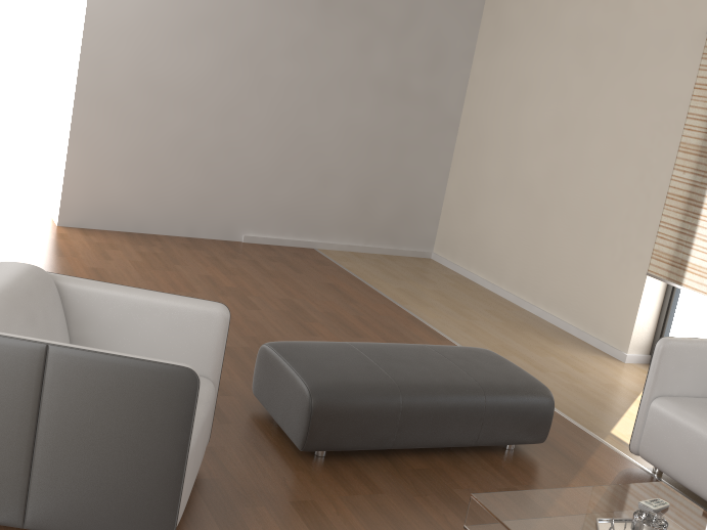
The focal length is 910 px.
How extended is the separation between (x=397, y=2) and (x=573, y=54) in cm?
166

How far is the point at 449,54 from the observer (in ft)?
26.5

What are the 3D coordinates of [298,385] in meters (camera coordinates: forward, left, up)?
(3.82, 0.23, -0.50)

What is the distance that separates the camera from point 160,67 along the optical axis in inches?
277

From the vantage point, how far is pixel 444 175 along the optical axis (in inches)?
331

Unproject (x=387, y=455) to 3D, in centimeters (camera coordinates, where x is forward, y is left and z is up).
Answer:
(402, -15, -84)

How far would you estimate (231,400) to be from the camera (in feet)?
14.1

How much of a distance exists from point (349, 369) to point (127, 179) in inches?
150

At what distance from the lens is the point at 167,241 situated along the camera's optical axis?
7205 millimetres

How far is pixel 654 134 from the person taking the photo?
6.14 metres

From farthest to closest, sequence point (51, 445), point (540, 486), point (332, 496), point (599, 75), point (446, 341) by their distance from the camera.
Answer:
point (599, 75) → point (446, 341) → point (540, 486) → point (332, 496) → point (51, 445)

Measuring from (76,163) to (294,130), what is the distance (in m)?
1.78

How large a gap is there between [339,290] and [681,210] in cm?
248

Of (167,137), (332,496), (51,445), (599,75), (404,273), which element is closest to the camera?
(51,445)

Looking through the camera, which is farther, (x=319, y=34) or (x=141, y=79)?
(x=319, y=34)

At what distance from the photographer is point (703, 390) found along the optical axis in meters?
4.47

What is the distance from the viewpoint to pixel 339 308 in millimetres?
6238

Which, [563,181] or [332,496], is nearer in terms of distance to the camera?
[332,496]

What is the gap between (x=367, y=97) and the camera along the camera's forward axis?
25.7 ft

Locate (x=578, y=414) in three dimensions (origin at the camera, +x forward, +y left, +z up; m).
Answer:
(5.01, -1.25, -0.83)

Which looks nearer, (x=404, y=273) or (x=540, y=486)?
(x=540, y=486)

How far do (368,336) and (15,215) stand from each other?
10.4 ft

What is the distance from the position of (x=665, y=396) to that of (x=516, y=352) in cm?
168
